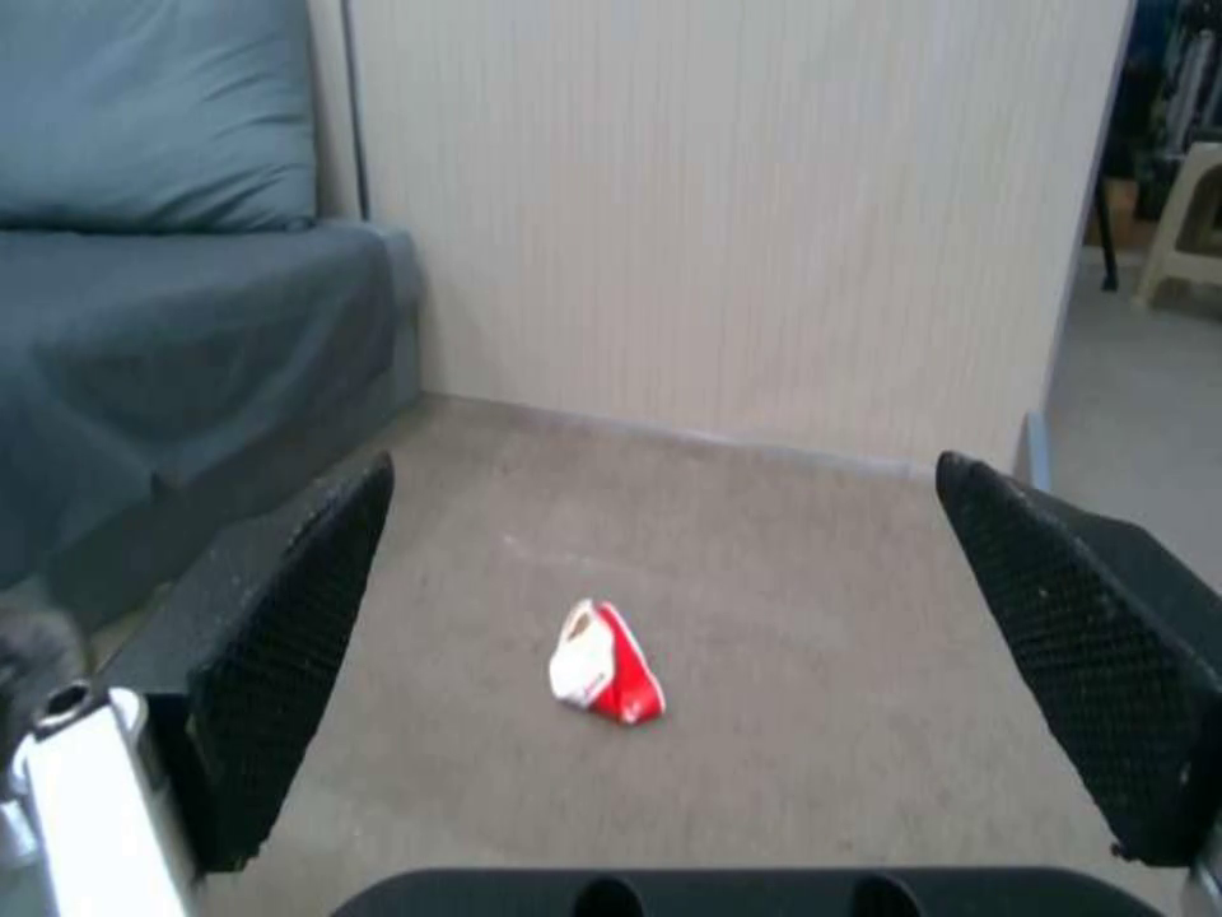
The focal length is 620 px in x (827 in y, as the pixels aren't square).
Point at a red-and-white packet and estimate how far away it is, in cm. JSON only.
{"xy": [605, 665], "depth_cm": 71.4}
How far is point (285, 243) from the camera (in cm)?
111.6
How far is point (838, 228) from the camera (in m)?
1.108
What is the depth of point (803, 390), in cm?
122.0
